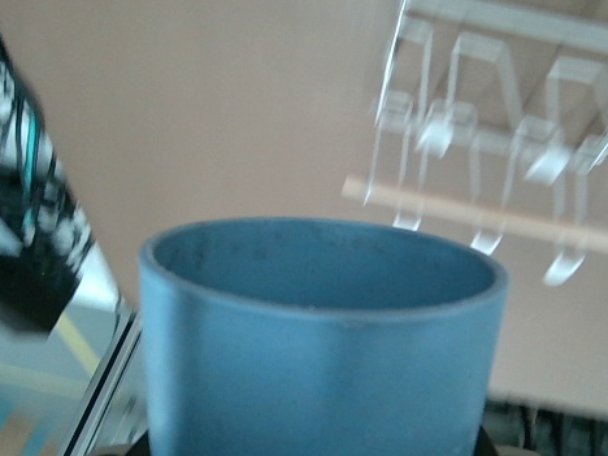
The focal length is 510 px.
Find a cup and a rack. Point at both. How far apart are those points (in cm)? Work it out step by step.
Cup: at (322, 374), depth ~ 9.7 cm
Rack: at (525, 116), depth ~ 49.7 cm
Difference across the image ~ 23.0 cm
Depth difference = 49.7 - 9.7 = 40.0 cm
Total distance = sqrt(difference across the image**2 + depth difference**2) = sqrt(23.0**2 + 40.0**2) = 46.1 cm
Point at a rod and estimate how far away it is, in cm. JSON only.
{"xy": [507, 217], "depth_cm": 35.8}
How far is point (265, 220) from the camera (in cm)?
16.2
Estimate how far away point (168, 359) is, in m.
0.11
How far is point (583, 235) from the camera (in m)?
0.36
